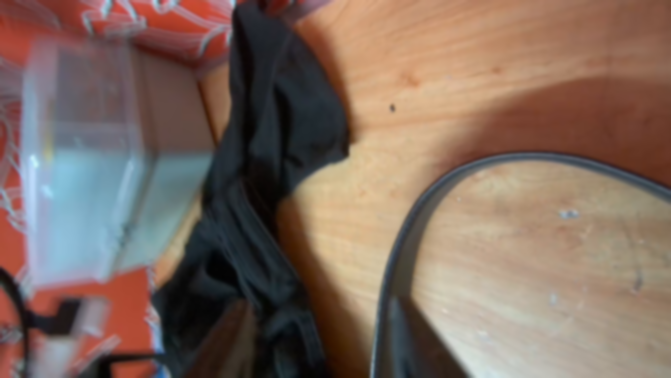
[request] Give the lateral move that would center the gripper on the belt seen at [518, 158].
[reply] right by 11.2 cm
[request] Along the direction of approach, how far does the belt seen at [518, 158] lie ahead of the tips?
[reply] 8.5 cm
